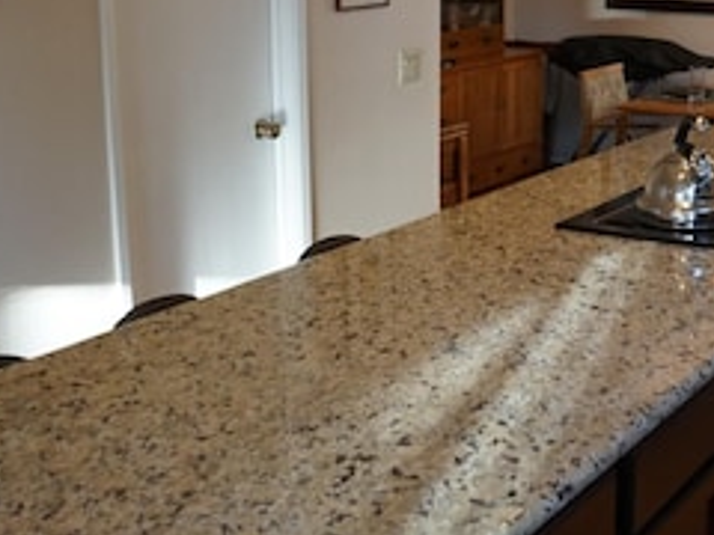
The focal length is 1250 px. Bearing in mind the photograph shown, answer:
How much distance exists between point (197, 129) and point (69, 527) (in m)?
2.65

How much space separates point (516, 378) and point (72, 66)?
2.00 metres

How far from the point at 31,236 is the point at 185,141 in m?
0.70

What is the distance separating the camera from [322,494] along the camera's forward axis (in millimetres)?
1519

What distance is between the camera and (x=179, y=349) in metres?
2.07

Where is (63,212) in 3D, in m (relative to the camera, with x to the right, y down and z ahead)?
(-0.78, -0.15, 3.51)

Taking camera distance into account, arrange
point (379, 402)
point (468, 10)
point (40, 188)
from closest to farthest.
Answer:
point (379, 402), point (40, 188), point (468, 10)

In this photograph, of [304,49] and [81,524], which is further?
[304,49]

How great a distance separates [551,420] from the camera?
170 centimetres

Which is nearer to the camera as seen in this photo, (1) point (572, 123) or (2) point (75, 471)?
(2) point (75, 471)

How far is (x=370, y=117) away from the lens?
457 centimetres

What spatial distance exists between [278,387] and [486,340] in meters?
0.37

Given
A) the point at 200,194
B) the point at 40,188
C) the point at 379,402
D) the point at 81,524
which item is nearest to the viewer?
the point at 81,524

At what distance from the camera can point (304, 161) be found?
427cm

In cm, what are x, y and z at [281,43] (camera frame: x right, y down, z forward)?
(-24, -74, 418)

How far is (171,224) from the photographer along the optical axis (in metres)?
4.00

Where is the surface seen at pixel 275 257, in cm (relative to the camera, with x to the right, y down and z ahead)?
(-27, -4, 433)

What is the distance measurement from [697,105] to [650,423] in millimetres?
4950

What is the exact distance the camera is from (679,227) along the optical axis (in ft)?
8.82

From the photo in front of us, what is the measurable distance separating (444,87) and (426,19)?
1.83 meters

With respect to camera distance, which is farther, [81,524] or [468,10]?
[468,10]

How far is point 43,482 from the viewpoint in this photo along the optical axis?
5.22 ft

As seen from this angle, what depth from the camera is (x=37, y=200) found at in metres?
3.44
